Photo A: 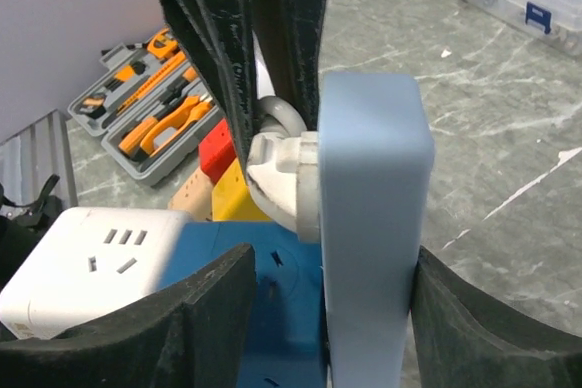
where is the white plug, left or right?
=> left
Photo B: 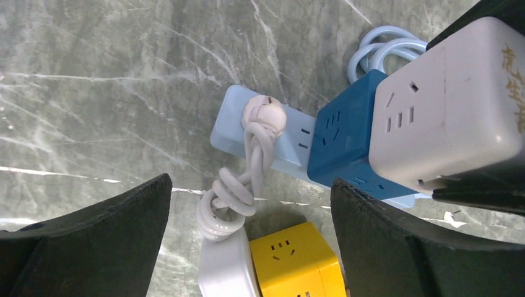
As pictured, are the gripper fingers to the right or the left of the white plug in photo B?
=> left
